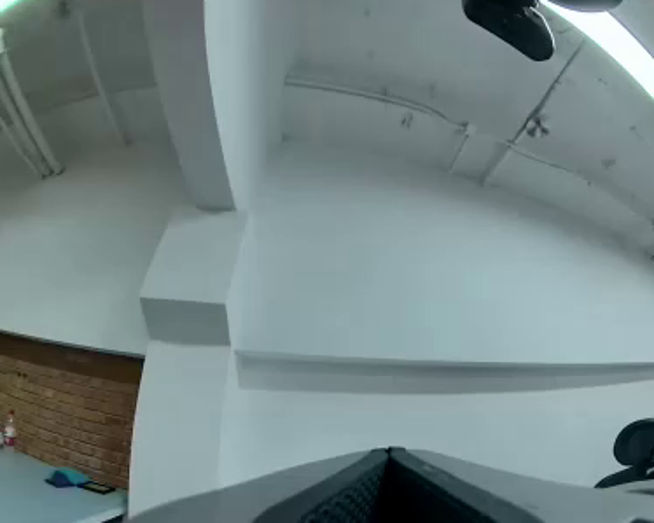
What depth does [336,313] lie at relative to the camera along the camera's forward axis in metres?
1.251

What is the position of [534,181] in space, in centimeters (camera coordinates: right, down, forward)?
(175.1, -81.0, 190.9)

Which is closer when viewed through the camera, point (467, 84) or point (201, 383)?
point (201, 383)

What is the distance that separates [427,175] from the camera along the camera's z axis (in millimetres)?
1975

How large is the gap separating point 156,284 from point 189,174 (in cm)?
50.2

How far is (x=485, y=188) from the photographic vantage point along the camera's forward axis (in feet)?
6.571

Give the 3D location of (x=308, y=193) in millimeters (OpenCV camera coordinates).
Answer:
(-120, -432, 1723)

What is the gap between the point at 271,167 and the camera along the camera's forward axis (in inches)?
73.03

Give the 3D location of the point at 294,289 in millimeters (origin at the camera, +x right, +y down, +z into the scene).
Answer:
(-161, 134, 1318)

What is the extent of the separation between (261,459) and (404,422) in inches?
28.18

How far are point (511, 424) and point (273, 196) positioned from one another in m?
1.983

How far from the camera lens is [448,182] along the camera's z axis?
77.26 inches

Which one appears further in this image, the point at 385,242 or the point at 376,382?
the point at 385,242

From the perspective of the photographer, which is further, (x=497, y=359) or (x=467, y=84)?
(x=467, y=84)

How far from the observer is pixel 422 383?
3.969 feet

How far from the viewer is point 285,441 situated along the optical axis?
40.89 inches

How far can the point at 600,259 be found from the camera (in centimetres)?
174.3

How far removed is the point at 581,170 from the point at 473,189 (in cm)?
119.9

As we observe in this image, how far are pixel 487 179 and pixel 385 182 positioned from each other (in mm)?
919

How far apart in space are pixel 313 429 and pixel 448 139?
2.126m

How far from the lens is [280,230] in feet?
5.022
